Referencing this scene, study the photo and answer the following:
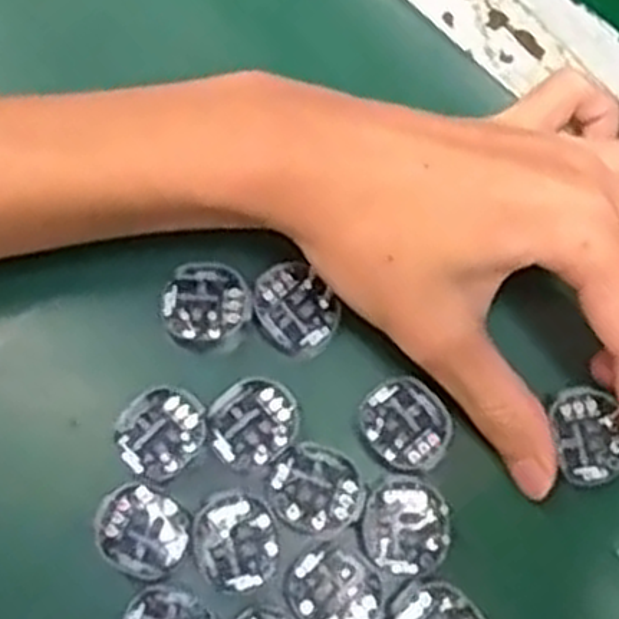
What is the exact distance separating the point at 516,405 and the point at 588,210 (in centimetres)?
6.4

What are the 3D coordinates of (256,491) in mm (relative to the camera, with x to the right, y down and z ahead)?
(-16, 53, 333)

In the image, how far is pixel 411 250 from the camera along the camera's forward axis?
0.998 feet

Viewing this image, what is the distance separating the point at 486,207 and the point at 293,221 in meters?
0.054

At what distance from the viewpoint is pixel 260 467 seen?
1.100 feet

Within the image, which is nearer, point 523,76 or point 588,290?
point 588,290

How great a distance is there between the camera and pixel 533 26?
38.6 centimetres

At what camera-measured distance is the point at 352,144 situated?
11.96 inches

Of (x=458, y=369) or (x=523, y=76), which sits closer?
(x=458, y=369)

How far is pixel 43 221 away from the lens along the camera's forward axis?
308 mm

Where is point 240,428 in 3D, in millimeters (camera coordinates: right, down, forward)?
(-21, 35, 338)

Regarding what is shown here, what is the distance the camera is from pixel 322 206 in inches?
11.92

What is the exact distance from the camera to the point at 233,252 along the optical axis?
1.142 feet

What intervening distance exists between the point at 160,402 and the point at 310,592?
70 mm

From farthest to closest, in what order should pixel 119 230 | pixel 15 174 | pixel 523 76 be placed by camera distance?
1. pixel 523 76
2. pixel 119 230
3. pixel 15 174

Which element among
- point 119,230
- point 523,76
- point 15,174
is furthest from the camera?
point 523,76

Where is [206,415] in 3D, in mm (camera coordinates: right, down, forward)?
(-31, 32, 337)

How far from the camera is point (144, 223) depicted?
0.320m

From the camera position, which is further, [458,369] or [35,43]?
[35,43]

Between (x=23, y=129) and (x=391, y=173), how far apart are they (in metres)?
0.104

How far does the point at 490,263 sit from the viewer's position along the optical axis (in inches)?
12.10

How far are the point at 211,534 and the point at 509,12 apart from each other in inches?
8.21
